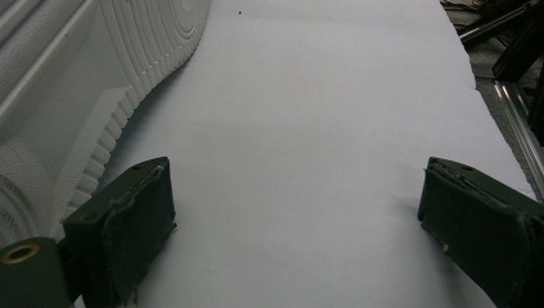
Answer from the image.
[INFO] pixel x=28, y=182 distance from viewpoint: 7 centimetres
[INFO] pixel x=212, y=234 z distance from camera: 10 centimetres
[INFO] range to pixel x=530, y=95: 106 centimetres
